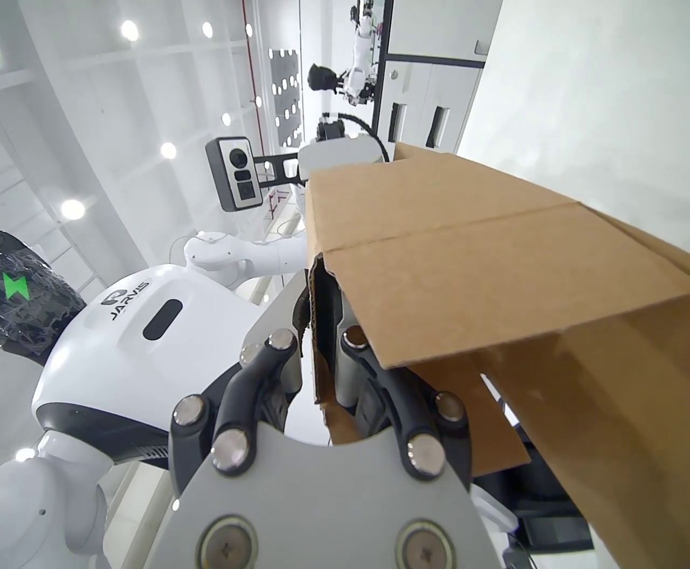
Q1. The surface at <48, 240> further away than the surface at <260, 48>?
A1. No

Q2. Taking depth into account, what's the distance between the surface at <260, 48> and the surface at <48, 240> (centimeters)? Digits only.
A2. 562

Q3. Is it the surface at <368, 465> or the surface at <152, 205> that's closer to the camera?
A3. surface at <368, 465>

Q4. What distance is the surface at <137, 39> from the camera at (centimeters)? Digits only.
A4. 354

